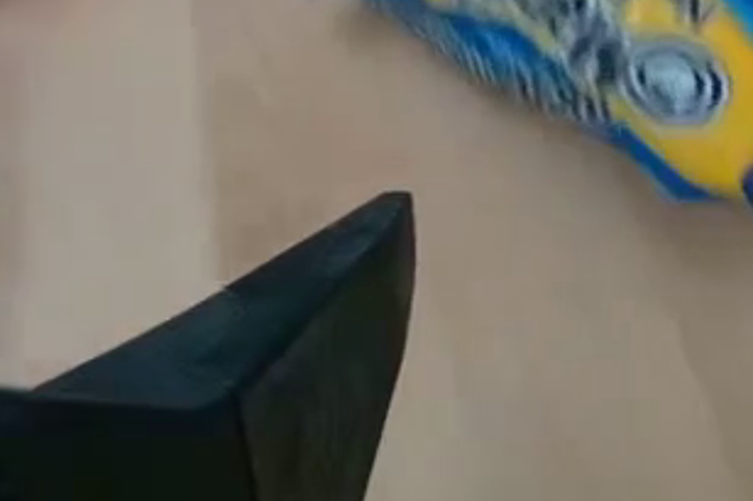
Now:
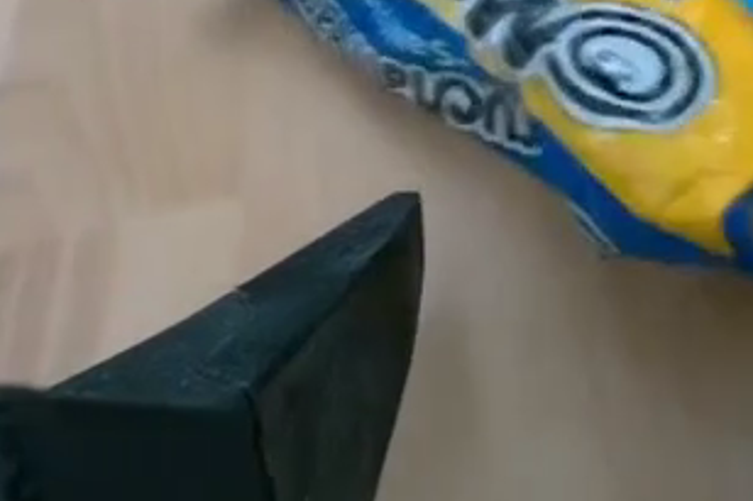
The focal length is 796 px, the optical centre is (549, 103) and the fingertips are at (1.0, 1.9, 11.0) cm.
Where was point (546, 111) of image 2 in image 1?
[624, 113]
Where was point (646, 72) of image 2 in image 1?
[685, 84]
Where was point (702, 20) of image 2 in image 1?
[717, 43]
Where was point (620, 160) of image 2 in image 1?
[674, 146]
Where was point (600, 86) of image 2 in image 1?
[657, 97]
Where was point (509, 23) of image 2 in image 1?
[591, 52]
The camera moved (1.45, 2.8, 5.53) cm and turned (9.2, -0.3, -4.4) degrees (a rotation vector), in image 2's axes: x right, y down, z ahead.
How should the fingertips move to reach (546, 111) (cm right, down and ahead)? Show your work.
Same point in image 1: (624, 113)
Lens distortion: small
With the camera's turn undone = (624, 113) rotated by (-9.2, 0.3, 4.4) degrees = (623, 248)
Parallax in y = 248 - 111 = 137 px
Pixels from centre = 248 - 103 = 145 px
Depth = (focal length · move down - pixels from centre · move ahead) / parallax = (796 · 2.8 - 145 · 5.53) / 137 = (2228.8 - 801.85) / 137 = 1426.95 / 137 = 10.4 cm
Right of the camera = (x - centre x) · depth / focal length = (546 - 549) · 10.4 / 796 = 0.0 cm
Down from the camera = (y - centre y) · depth / focal length = (111 - 103) · 10.4 / 796 = 0.1 cm
Offset = (right, down, depth) - fingertips = (0.0, 0.1, 10.4) - (1.0, 1.9, 11.0) = (-1.0, -1.8, -0.6) cm
Between the fingers? no
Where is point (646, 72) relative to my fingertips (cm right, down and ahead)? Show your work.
Same point in image 1: (685, 84)
Lens distortion: small
With the camera's turn undone = (685, 84) rotated by (-9.2, 0.3, 4.4) degrees = (687, 223)
Parallax in y = 223 - 72 = 151 px
Pixels from centre = 223 - 103 = 120 px
Depth = (focal length · move down - pixels from centre · move ahead) / parallax = (796 · 2.8 - 120 · 5.53) / 151 = (2228.8 - 663.6) / 151 = 1565.2 / 151 = 10.4 cm
Right of the camera = (x - centre x) · depth / focal length = (646 - 549) · 10.4 / 796 = 1.3 cm
Down from the camera = (y - centre y) · depth / focal length = (72 - 103) · 10.4 / 796 = -0.4 cm
Offset = (right, down, depth) - fingertips = (1.3, -0.4, 10.4) - (1.0, 1.9, 11.0) = (0.3, -2.3, -0.6) cm
Between the fingers? no
